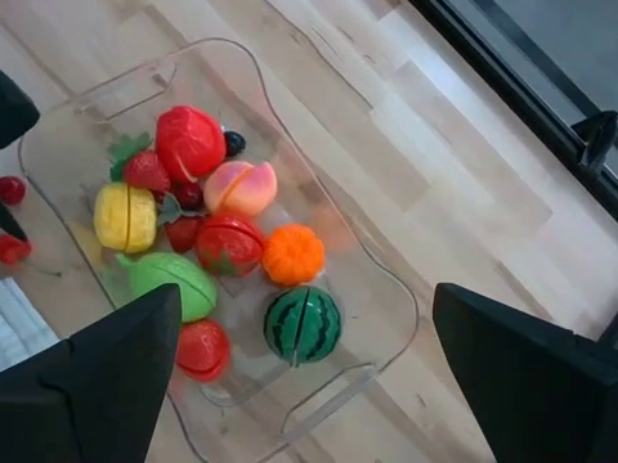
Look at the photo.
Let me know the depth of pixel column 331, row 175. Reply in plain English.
Pixel column 331, row 175 sits 406mm from the camera.

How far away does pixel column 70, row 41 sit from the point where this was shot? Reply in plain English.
In this image, the depth of pixel column 70, row 41 is roughly 370mm.

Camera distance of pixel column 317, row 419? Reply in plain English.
The distance from the camera to pixel column 317, row 419 comes out to 356mm.

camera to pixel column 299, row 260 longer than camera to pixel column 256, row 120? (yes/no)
no

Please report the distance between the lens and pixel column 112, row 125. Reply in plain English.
Along the camera's viewing axis, pixel column 112, row 125 is 365mm out.

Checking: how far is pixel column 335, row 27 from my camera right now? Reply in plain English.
The estimated depth of pixel column 335, row 27 from the camera is 442mm.

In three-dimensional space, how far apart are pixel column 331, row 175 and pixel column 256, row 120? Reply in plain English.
The real-world distance between pixel column 331, row 175 and pixel column 256, row 120 is approximately 89mm.

